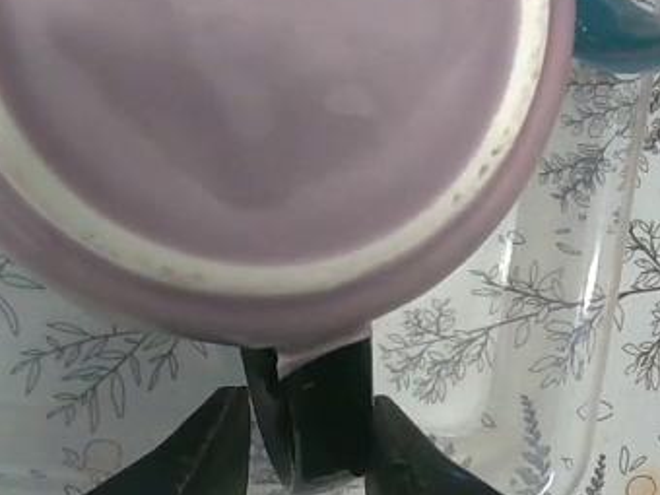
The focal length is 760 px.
* **distance from fingertips to the lilac mug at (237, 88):** 7cm.
